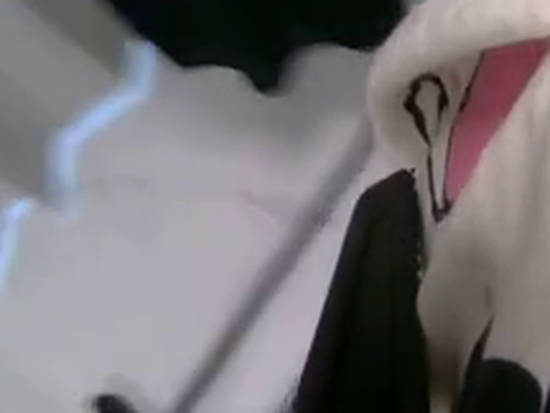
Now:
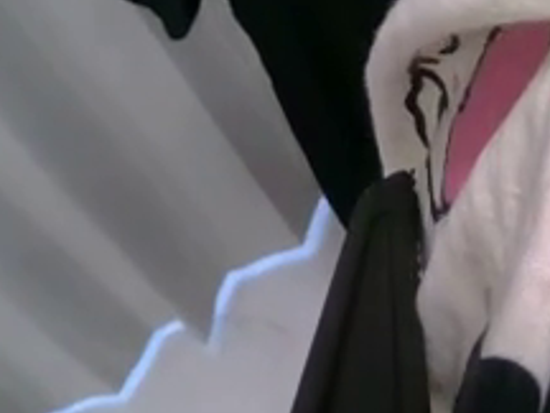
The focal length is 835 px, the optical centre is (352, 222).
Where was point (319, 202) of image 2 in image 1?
[137, 42]
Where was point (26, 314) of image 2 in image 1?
out of view
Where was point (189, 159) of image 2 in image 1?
out of view
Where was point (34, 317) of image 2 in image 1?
out of view
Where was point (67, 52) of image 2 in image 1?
out of view
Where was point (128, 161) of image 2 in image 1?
out of view
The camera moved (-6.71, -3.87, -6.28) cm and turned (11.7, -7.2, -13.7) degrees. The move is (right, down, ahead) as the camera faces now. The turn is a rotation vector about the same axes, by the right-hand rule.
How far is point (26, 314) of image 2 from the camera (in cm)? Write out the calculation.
Match in image 1: out of view, so can't triangulate
Estimated depth ≈ 133.8 cm
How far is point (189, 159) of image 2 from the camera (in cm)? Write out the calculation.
Match in image 1: out of view, so can't triangulate
Estimated depth ≈ 136.3 cm
